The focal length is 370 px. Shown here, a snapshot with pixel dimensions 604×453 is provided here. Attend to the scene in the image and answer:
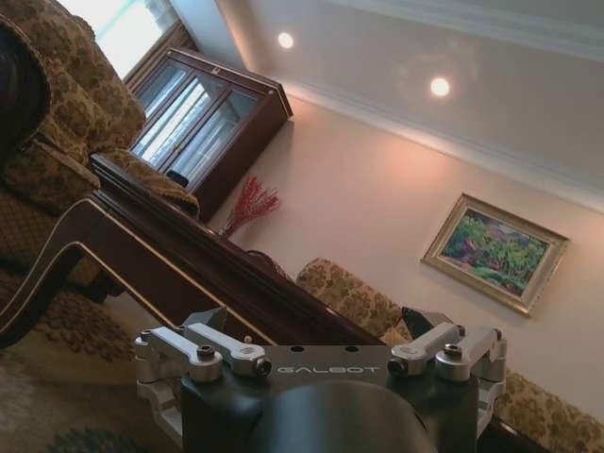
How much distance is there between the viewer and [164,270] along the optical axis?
0.787 meters

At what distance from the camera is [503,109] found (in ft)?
8.980

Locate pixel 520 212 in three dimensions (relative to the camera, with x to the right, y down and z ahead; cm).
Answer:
(174.2, -12.3, 286.4)

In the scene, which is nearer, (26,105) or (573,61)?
(26,105)

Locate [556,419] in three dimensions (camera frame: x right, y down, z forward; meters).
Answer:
(1.430, 1.058, 2.019)

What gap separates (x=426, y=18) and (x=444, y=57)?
319 mm

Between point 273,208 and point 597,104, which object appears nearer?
point 597,104

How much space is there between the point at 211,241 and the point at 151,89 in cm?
389.9

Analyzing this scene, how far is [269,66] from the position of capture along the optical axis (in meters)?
4.199

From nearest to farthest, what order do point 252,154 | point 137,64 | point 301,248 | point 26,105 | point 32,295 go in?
point 32,295 → point 26,105 → point 301,248 → point 252,154 → point 137,64

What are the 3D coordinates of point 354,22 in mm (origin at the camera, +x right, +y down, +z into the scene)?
(449, -1637, 2905)

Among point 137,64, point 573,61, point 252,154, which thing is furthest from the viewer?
point 137,64

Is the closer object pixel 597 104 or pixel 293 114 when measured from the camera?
pixel 597 104

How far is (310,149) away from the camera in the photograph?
3624mm

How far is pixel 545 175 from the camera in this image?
115.14 inches

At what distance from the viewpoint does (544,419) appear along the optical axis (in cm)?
202.4

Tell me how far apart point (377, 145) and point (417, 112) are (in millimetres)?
453

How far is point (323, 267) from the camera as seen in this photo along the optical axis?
2759 millimetres

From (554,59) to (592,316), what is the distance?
169.1 cm

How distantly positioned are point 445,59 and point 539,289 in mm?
1786

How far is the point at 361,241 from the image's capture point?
3092 mm

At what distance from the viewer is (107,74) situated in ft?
6.340

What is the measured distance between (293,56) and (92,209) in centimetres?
335.6
